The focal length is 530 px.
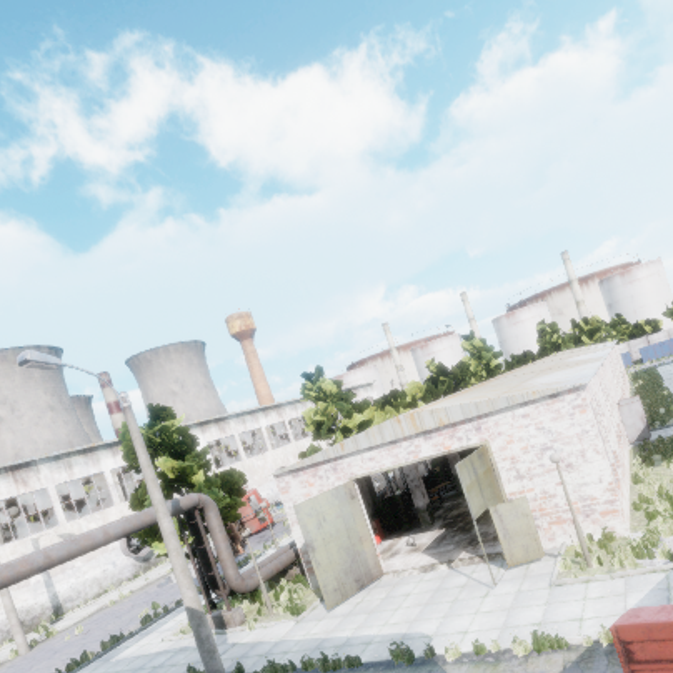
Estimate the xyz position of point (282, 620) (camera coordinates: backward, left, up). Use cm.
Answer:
(-1817, 191, -1020)

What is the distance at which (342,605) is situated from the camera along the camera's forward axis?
17939 mm

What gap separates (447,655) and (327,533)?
7.54 metres

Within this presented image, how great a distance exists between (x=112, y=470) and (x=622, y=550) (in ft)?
129

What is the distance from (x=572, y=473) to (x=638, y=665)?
38.2 ft

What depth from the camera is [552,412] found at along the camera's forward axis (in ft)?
53.4

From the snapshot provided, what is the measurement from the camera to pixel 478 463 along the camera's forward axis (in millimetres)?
16451

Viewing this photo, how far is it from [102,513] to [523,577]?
107 ft

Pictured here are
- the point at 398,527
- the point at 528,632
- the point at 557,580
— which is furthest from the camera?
the point at 398,527

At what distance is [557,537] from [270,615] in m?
11.1

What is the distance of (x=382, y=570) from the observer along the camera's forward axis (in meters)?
19.5

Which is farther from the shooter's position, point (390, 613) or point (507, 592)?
point (390, 613)

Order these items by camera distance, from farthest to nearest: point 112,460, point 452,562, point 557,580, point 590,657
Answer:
point 112,460, point 452,562, point 557,580, point 590,657

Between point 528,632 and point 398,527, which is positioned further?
point 398,527

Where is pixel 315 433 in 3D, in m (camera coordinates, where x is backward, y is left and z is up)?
(-35.33, 1.26, -6.72)

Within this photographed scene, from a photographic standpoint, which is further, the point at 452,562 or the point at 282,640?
the point at 452,562

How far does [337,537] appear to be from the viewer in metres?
18.7

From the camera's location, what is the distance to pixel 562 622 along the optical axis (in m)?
11.5

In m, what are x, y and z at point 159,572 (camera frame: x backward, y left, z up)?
(-37.59, 12.39, -16.91)

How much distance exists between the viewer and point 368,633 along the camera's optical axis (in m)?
14.8

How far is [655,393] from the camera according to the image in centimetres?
3848

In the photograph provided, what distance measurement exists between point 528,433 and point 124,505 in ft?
108

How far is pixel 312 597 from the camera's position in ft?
65.8
